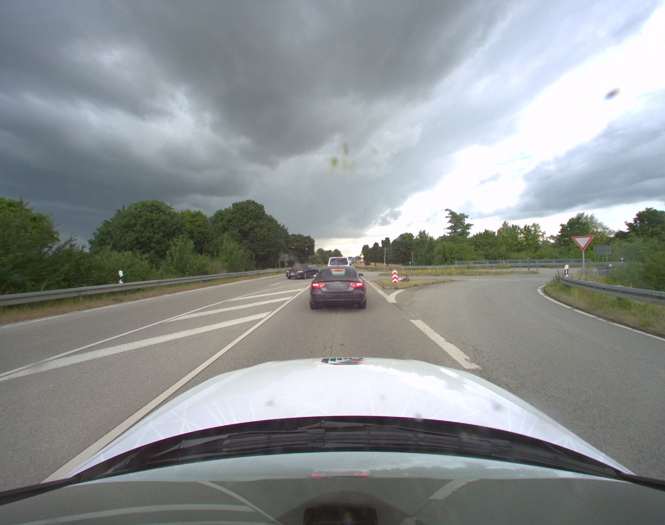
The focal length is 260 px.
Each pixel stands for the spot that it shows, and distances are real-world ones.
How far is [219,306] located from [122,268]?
8236 mm

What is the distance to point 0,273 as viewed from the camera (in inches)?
359

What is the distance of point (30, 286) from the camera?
8.97m

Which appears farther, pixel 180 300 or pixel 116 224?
pixel 116 224

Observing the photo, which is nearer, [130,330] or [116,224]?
[130,330]

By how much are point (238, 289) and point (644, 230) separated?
56.5 meters

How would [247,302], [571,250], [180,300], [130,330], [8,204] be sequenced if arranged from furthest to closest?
[571,250], [8,204], [180,300], [247,302], [130,330]

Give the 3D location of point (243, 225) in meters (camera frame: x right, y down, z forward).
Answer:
(-14.01, -5.77, 40.64)

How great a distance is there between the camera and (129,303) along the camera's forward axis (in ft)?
34.7

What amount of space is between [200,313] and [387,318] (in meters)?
5.64

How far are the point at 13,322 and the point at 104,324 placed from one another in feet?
9.74

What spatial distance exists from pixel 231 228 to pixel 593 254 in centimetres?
5452

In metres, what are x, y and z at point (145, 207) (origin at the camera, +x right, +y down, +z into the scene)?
(-23.99, -7.04, 33.49)

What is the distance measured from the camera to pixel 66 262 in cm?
1120

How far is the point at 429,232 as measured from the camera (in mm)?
58650

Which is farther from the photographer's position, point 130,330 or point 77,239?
point 77,239

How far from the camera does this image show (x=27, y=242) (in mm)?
8979

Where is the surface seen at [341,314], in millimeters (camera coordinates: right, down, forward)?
(283, 1500, 7413)

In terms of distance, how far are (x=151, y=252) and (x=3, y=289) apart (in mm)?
24039

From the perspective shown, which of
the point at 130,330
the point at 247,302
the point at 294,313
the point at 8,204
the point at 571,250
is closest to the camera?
the point at 130,330

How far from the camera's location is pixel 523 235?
48.6 metres

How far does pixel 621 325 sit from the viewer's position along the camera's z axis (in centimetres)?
567

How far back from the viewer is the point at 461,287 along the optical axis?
1421 centimetres
